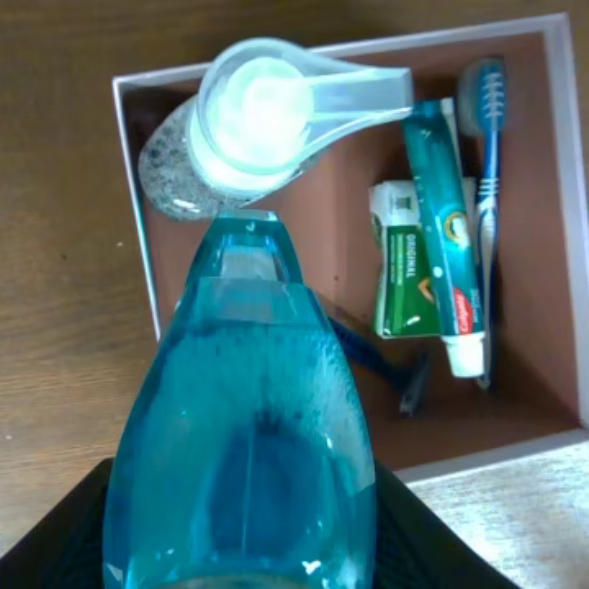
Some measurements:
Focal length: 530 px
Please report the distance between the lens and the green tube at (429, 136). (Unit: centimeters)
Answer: 27.4
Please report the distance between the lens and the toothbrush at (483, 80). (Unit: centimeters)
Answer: 26.3
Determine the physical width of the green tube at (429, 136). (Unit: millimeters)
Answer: 21
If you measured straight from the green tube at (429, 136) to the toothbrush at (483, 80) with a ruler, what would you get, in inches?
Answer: 1.4
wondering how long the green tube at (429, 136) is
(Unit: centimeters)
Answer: 14.5
